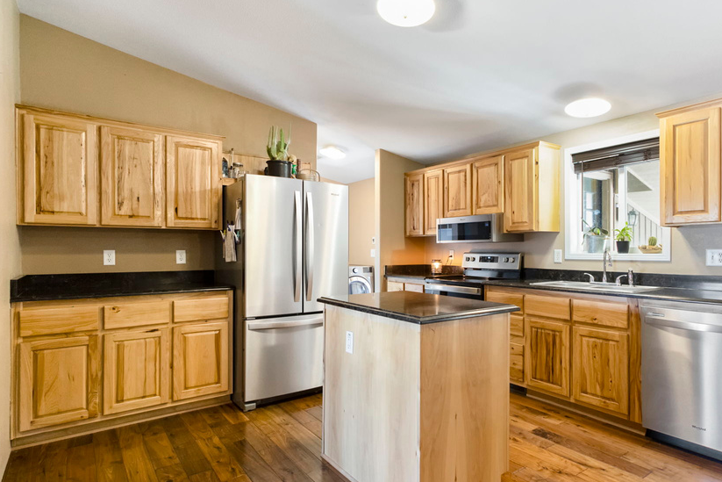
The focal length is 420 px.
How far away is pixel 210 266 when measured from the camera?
3.94m

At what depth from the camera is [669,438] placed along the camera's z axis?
8.00 feet

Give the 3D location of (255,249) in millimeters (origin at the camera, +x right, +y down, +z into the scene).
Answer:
(-802, 70, 3358)

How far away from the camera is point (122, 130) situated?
3301 millimetres

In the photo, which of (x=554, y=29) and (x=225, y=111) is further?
(x=225, y=111)

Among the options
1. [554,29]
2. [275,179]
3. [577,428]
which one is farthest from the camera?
[275,179]

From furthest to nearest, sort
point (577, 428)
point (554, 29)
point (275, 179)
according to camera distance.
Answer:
point (275, 179) > point (577, 428) > point (554, 29)

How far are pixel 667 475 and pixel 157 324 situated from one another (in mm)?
3303

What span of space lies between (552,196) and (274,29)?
2706mm

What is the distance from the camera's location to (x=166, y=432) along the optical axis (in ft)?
9.72

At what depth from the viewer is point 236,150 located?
407 cm

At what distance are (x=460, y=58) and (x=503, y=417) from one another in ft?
7.33

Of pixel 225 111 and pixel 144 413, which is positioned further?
pixel 225 111

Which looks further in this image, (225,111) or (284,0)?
(225,111)

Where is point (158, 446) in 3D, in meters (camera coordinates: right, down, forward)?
(-1.26, 1.29, 2.74)

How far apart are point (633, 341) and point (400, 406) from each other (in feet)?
5.84

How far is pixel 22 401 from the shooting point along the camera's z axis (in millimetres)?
2731

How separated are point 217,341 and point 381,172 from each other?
8.87 feet

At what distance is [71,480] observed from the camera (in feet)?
7.70

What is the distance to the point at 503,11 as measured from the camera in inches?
89.4

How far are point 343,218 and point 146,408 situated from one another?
2.05 meters

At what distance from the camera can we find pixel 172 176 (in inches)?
137

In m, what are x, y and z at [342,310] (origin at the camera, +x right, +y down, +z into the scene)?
(-0.09, 0.38, 2.30)
